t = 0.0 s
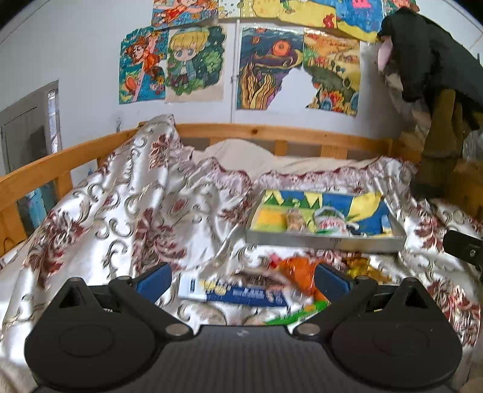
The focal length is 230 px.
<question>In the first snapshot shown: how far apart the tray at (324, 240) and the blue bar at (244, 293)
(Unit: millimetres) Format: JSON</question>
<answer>{"value_mm": 197}</answer>
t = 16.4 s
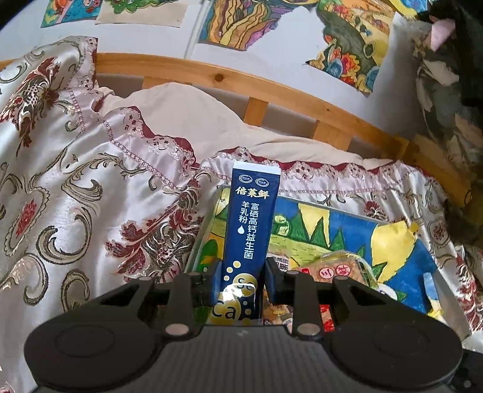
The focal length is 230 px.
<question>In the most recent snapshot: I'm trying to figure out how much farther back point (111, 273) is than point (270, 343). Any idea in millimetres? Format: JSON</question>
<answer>{"value_mm": 122}</answer>
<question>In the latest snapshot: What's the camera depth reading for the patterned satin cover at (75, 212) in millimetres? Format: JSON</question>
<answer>{"value_mm": 171}</answer>
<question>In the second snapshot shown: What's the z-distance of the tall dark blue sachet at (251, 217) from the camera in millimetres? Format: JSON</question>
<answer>{"value_mm": 127}</answer>
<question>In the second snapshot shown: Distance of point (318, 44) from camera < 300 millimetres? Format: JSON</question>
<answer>{"value": false}</answer>
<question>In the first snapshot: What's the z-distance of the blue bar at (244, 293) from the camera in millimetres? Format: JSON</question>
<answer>{"value_mm": 325}</answer>
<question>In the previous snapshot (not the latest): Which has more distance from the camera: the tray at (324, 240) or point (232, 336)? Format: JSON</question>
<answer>{"value": "tray at (324, 240)"}</answer>
